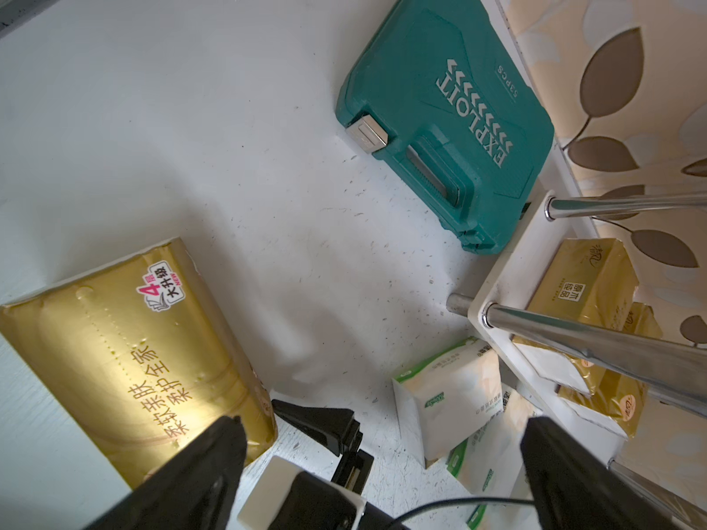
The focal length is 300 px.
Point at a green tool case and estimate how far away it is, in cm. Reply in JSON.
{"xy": [437, 105], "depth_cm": 29.0}
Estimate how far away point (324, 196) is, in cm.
29.7
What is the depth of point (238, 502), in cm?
27.6
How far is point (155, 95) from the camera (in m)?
0.23
